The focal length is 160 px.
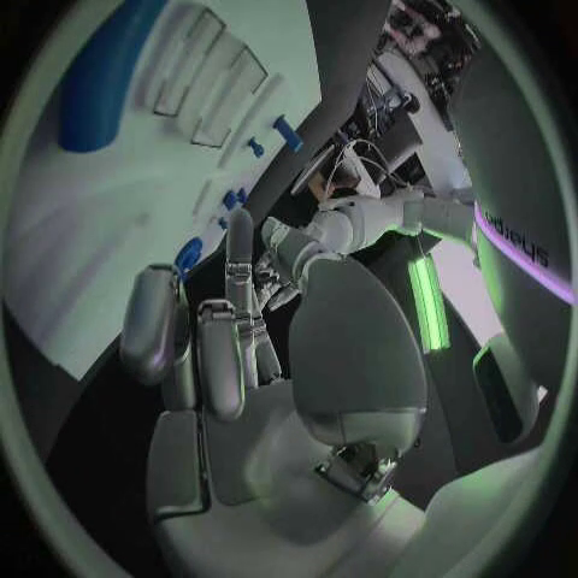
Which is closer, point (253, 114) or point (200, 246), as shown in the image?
point (253, 114)

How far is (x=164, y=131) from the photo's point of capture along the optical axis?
0.074 m

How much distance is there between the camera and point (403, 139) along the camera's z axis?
95.9 centimetres

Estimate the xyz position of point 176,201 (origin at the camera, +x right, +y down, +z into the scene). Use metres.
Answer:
(-0.114, -0.074, 0.142)

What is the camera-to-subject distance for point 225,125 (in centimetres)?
10.4

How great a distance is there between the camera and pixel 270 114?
0.502ft

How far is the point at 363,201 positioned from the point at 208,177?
12.61 inches

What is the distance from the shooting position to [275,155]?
0.286m

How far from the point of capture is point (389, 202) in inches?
13.93

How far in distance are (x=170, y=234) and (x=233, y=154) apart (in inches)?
4.35

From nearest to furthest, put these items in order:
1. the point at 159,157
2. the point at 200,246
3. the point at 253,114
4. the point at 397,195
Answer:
the point at 159,157, the point at 253,114, the point at 200,246, the point at 397,195

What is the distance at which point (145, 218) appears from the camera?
0.369ft

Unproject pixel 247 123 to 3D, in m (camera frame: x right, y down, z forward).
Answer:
(-0.039, -0.140, 0.137)

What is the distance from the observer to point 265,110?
13.8 centimetres

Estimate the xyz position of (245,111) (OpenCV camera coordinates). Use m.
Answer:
(-0.038, -0.139, 0.121)

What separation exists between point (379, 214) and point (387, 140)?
4.443ft

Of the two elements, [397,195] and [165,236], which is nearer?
[165,236]

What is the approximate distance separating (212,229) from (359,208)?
31.2 centimetres

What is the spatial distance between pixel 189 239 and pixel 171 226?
0.069 metres

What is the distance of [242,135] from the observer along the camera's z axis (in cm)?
14.6

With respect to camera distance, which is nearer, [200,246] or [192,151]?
[192,151]

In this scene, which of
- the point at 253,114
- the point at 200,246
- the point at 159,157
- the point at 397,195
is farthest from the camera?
the point at 397,195

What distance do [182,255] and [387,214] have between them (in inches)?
17.74
